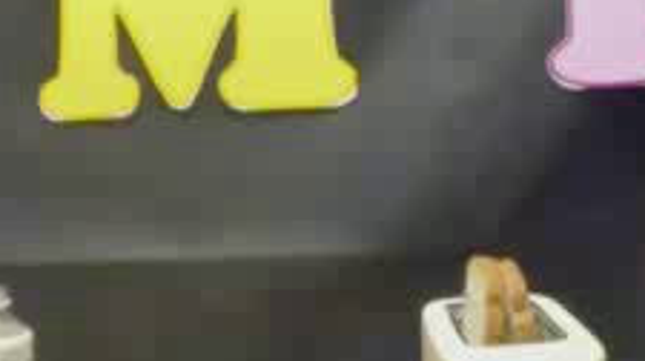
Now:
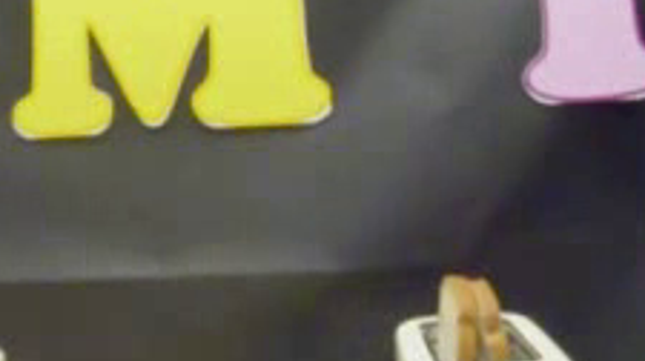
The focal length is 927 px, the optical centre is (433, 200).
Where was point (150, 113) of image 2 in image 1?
[177, 96]
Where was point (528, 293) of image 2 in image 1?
[553, 276]
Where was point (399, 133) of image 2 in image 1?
[425, 117]
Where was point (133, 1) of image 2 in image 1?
out of view
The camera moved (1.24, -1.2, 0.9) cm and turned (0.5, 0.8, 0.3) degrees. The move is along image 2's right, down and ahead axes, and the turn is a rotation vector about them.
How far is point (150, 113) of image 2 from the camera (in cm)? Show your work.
Same point in image 1: (177, 96)
Lens distortion: too large to triangulate
Depth by eye ≈ 95.1 cm
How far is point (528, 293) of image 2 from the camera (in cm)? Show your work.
Same point in image 1: (553, 276)
Lens distortion: too large to triangulate
Depth by eye ≈ 102.6 cm
